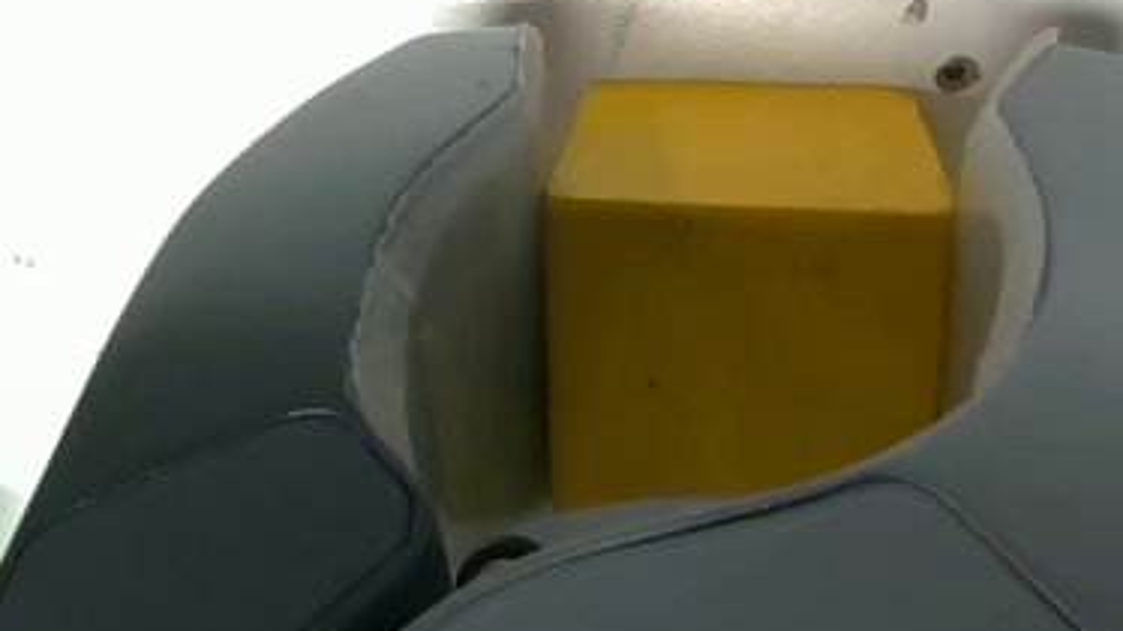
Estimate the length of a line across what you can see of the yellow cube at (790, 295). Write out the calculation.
True size ≈ 3.9 cm
Endpoints: (544, 295), (950, 295)
Size in the image = 950 − 544 = 406 px
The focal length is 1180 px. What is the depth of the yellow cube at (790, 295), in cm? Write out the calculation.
Distance from the camera = focal length × true size ÷ size in the image = 1180 × 3.9 ÷ 406 = 11.3 cm
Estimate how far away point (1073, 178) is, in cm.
8.6
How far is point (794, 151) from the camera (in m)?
0.124
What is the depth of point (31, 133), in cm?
16.8
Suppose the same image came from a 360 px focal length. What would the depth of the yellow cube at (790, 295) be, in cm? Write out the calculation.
Distance from the camera = focal length × true size ÷ size in the image = 360 × 3.9 ÷ 406 = 3.5 cm
